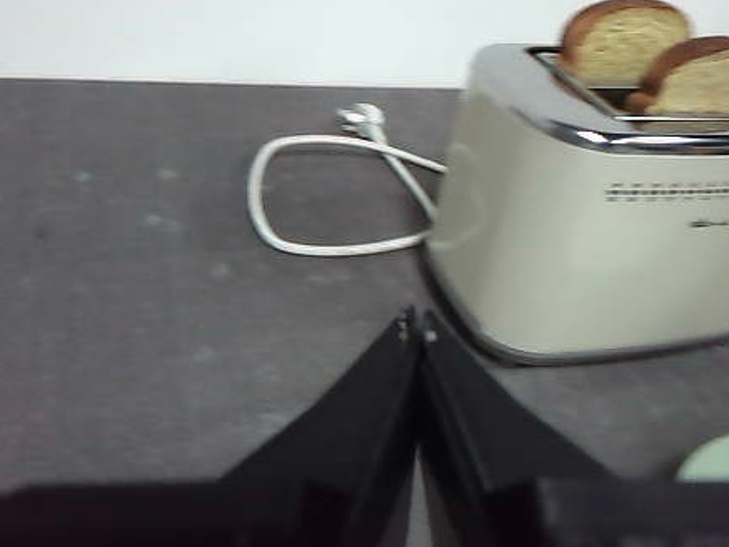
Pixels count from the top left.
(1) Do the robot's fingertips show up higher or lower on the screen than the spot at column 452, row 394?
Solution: Higher
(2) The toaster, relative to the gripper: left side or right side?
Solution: Right
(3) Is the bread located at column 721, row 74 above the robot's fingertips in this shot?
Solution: Yes
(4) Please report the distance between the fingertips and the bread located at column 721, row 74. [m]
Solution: 0.379 metres
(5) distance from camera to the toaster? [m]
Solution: 0.445 metres
